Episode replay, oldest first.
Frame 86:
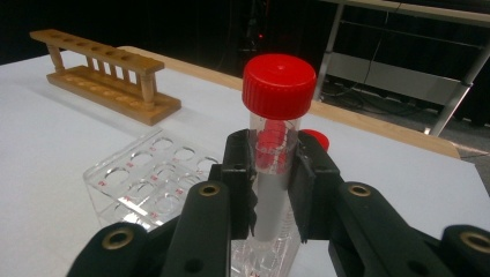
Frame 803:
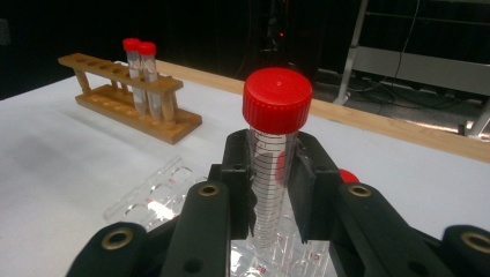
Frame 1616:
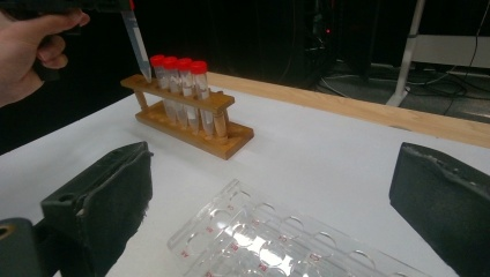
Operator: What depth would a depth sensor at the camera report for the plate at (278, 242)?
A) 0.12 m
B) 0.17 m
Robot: B
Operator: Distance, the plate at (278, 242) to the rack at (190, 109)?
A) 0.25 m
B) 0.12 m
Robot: A
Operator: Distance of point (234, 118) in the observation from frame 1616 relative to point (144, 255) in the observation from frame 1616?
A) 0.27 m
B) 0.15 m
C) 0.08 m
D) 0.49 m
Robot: A
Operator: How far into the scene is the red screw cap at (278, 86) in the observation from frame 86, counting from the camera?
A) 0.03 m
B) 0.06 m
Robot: B
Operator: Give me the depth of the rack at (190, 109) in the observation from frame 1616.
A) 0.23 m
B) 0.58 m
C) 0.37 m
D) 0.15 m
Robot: C
